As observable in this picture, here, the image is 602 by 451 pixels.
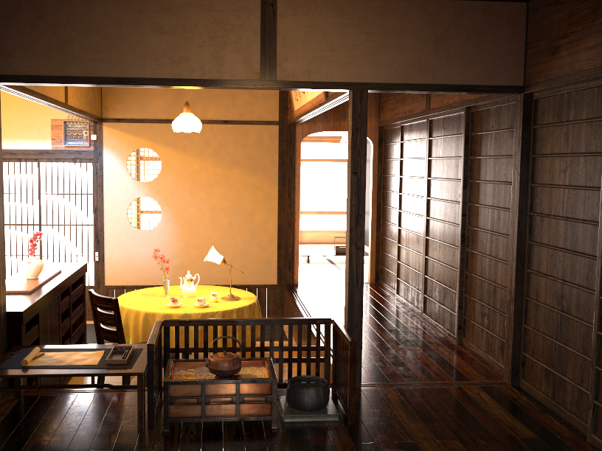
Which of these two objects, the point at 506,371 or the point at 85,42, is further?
the point at 506,371

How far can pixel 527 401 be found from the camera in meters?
4.30

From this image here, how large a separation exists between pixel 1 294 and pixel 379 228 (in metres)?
5.18

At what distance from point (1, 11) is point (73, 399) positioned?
8.10 feet

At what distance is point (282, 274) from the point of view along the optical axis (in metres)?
8.27

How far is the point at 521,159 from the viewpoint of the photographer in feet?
14.6

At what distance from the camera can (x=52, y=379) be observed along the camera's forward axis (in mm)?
5099

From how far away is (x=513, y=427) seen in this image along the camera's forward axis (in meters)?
3.86

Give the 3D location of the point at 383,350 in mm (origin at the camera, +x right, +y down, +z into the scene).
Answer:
(680, 1027, 5404)

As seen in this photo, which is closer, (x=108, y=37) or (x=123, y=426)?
(x=123, y=426)

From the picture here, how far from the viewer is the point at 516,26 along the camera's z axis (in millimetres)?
4377

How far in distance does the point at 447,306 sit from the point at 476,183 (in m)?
1.20

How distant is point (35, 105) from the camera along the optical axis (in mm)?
7700

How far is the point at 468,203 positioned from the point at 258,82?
224 cm

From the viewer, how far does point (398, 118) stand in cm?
739

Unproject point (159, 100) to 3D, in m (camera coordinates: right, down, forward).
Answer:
(-1.72, -1.52, 7.88)

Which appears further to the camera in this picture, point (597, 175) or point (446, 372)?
point (446, 372)

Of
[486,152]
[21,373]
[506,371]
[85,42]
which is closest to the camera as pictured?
[21,373]

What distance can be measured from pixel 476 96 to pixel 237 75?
2.08m

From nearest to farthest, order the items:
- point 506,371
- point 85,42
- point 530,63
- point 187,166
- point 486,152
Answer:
point 85,42, point 530,63, point 506,371, point 486,152, point 187,166

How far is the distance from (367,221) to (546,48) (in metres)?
8.22

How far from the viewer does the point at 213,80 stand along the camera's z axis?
4147 mm

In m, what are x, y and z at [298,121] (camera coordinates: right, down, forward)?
(-0.03, -1.18, 7.38)
